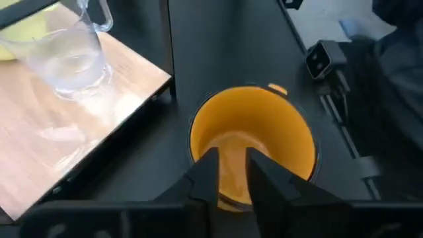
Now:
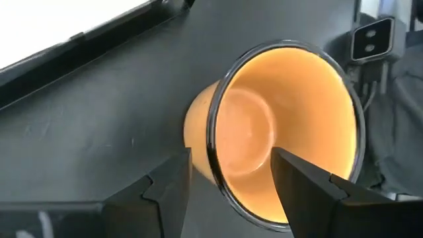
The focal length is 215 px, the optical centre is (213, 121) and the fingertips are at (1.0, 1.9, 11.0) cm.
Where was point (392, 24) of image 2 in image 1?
[323, 45]
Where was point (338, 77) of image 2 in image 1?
[275, 95]
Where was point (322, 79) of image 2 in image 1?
[267, 101]
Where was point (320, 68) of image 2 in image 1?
[258, 94]
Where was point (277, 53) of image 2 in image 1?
[218, 98]
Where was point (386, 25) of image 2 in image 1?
[321, 47]
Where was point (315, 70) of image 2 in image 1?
[256, 97]
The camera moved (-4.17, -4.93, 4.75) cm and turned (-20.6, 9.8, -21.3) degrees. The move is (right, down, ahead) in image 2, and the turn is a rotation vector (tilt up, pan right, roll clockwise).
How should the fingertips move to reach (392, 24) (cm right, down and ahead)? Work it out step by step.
Same point in image 1: (323, 45)
Lens distortion: small
With the camera's turn undone = (323, 45) rotated by (20.6, -9.8, 21.3) degrees = (331, 2)
Parallax in x = 331 - 392 = -61 px
Pixels from centre = 331 - 213 = 118 px
Depth = (focal length × move right - pixels from centre × move ahead) / parallax = (215 × (-4.17) - 118 × 4.75) / (-61) = (-896.55 - 560.5) / (-61) = -1457.05 / (-61) = 23.9 cm
Right of the camera ≈ 20.2 cm
Down from the camera ≈ -10.9 cm
Offset = (right, down, depth) - fingertips = (20.2, -10.9, 23.9) - (1.0, 1.9, 11.0) = (19.2, -12.8, 12.9) cm
Between the fingers? no
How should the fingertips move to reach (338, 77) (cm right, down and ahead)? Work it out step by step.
Same point in image 1: (275, 95)
Lens distortion: small
With the camera's turn undone = (275, 95) rotated by (20.6, -9.8, 21.3) degrees = (261, 34)
Parallax in x = 261 - 338 = -77 px
Pixels from centre = 261 - 213 = 48 px
Depth = (focal length × move right - pixels from centre × move ahead) / parallax = (215 × (-4.17) - 48 × 4.75) / (-77) = (-896.55 - 228) / (-77) = -1124.55 / (-77) = 14.6 cm
Right of the camera ≈ 8.7 cm
Down from the camera ≈ -3.0 cm
Offset = (right, down, depth) - fingertips = (8.7, -3.0, 14.6) - (1.0, 1.9, 11.0) = (7.7, -4.9, 3.6) cm
Between the fingers? no
